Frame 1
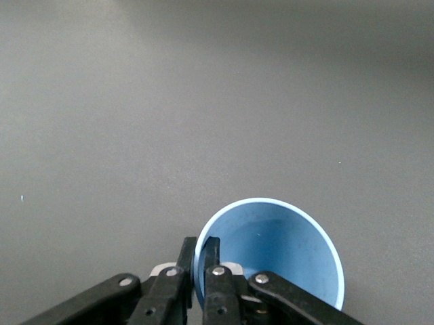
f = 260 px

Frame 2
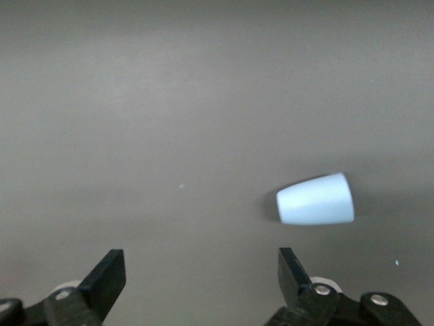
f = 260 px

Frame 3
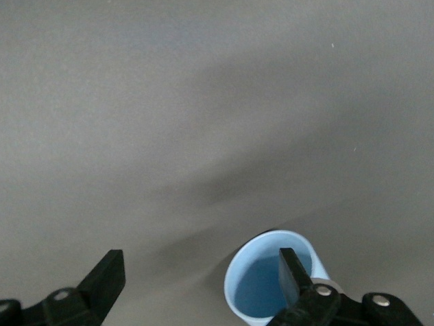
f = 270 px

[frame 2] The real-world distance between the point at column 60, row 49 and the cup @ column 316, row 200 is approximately 0.511 m.
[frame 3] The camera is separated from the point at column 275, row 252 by 0.245 m.
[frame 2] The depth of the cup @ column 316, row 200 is 0.406 m.
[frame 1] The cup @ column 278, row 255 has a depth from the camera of 0.180 m.
